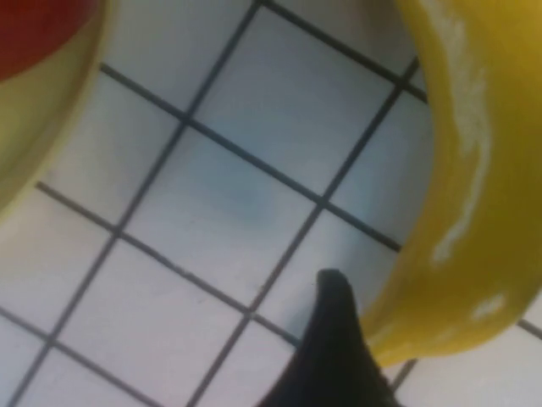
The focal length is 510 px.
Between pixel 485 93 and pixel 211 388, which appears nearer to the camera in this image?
pixel 485 93

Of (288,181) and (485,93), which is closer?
(485,93)

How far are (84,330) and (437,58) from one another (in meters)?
0.13

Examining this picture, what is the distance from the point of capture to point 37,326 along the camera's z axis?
6.25 inches

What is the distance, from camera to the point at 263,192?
153mm

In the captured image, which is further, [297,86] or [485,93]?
[297,86]

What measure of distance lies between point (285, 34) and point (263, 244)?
6.2cm

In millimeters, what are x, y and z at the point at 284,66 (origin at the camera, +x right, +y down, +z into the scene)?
(6, -42, 149)

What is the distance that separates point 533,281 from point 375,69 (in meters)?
0.07

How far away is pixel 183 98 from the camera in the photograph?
15.0 cm

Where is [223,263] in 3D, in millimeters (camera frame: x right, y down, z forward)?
(-12, 17, 155)

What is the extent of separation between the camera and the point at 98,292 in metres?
0.16

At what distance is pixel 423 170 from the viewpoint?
148 millimetres

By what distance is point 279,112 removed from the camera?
15.1cm

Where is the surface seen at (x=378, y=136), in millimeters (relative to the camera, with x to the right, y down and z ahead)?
(33, -21, 149)

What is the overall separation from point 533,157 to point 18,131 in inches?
5.36

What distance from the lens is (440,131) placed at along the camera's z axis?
12.3cm

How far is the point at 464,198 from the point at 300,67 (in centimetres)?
6.1

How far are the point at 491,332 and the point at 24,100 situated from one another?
14.0 centimetres

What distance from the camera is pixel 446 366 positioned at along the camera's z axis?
0.506ft

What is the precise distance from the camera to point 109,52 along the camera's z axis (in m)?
0.15
